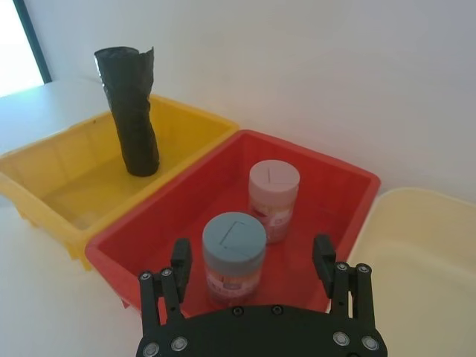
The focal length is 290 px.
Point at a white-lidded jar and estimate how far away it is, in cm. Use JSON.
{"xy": [274, 197], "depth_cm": 27.4}
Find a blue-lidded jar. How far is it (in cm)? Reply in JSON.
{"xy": [234, 256], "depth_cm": 21.1}
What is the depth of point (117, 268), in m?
0.215
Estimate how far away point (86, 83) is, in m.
0.628
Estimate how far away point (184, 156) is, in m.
0.444
